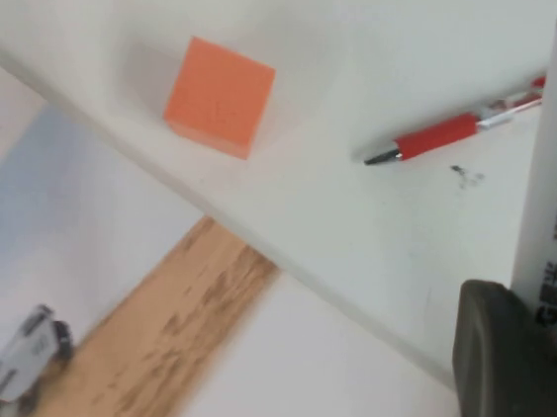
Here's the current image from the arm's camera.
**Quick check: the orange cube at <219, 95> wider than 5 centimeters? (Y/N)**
N.

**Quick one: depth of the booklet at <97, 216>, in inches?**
10.2

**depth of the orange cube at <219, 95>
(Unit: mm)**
244

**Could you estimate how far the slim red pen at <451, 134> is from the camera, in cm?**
28.6

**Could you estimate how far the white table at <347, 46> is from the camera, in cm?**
27.9

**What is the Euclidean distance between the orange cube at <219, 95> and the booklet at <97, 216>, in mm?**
75

